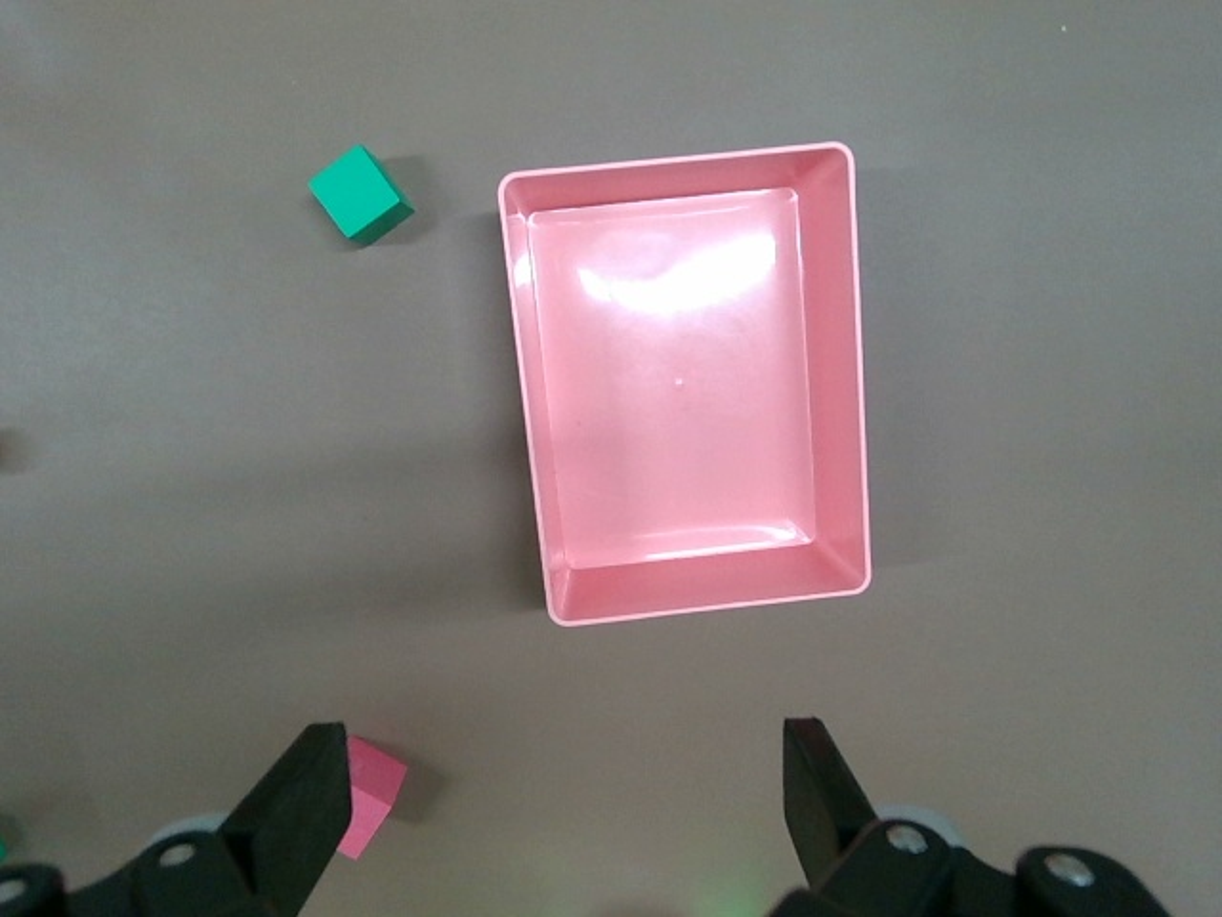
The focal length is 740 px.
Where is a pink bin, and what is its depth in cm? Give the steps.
Position in the image: (835, 365)
Endpoints: (673, 160), (721, 608)
Size in pixels = √((721 − 673)² + (608 − 160)²) = 451 px
Actual size ≈ 32.6 cm
Depth = focal length × actual size / size in pixels = 740 × 32.6 / 451 = 53.5 cm
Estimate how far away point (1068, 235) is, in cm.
60.4
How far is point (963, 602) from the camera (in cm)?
65.9
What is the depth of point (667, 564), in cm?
63.1
